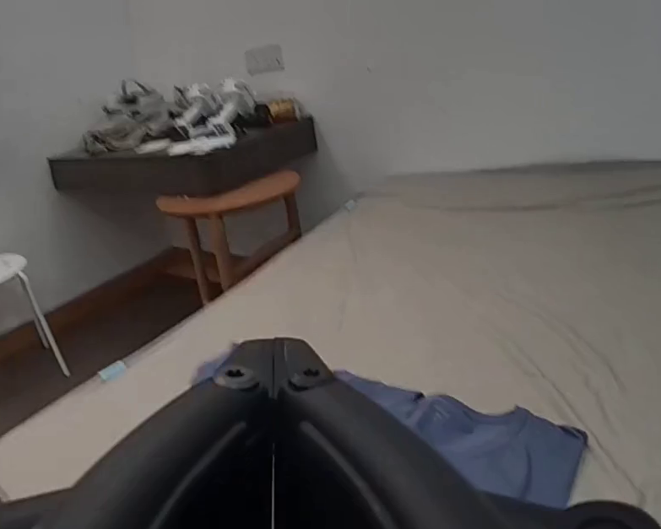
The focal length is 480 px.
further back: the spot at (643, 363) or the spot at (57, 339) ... The spot at (57, 339).
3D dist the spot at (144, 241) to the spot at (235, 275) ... 1.09 m.
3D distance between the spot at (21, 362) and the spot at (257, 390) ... 1.98 m.
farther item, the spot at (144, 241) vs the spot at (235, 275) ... The spot at (144, 241).
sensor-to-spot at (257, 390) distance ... 0.09 m.
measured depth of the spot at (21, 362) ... 1.64 m.
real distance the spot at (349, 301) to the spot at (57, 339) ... 1.48 m.
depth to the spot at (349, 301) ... 0.93 m.
